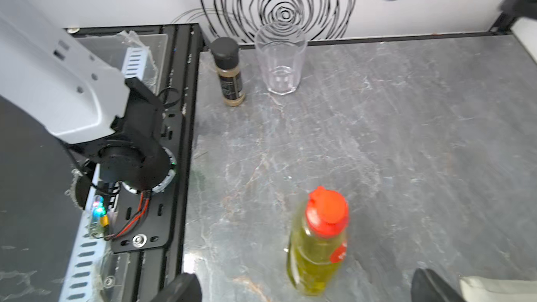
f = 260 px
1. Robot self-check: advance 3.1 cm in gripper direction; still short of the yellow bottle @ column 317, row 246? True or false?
True.
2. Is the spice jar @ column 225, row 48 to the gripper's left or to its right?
left
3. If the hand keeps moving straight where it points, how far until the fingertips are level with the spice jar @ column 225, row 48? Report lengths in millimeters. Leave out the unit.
321
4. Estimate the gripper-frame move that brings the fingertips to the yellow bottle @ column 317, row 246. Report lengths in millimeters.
7 to the right / 63 down / 71 forward
